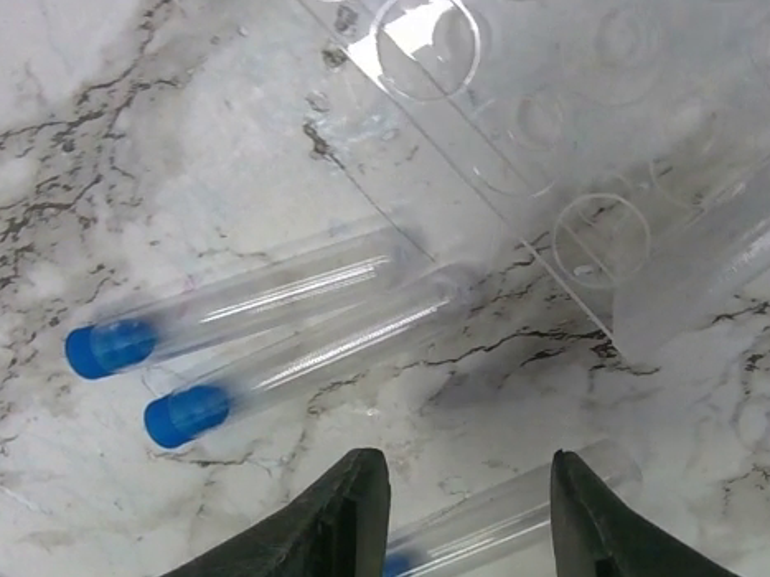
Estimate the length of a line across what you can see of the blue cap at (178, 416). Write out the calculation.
Real size: about 2.0 cm
Endpoints: (148, 432), (225, 394)
Size in the image = sqrt((225 - 148)^2 + (432 - 394)^2) = 86 px
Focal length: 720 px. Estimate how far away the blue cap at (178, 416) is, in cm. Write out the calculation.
Distance from the camera = focal length * real size / size in the image = 720 * 2.0 / 86 = 16.7 cm
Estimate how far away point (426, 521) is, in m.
0.181
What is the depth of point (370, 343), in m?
0.161
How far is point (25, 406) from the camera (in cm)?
18.6
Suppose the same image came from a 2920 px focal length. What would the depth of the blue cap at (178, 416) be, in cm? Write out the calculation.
Distance from the camera = focal length * real size / size in the image = 2920 * 2.0 / 86 = 67.9 cm
